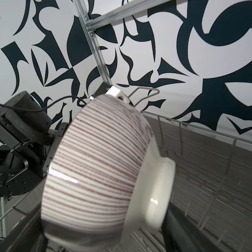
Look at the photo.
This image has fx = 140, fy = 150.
Should the arm shift up or down, in the image from its camera, to be aimed at the bowl @ (100, 163)? -> up
How far does the camera sit from the bowl @ (100, 163), in centimetres? No need to be exact. -> 7 centimetres
